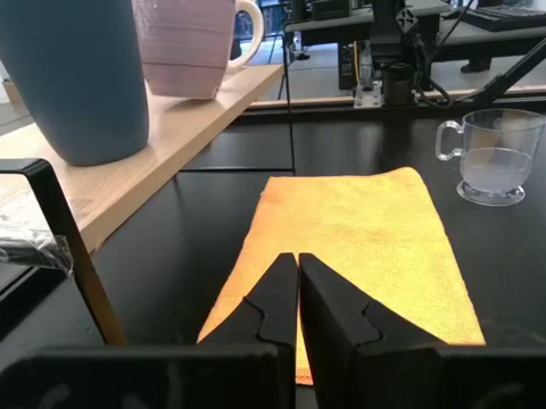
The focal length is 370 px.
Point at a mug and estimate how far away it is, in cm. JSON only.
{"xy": [499, 132], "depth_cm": 35.5}
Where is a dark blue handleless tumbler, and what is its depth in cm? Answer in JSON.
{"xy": [64, 40], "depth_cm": 17.6}
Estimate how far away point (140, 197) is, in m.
0.19
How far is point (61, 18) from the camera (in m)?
0.17
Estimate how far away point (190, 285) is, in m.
0.33
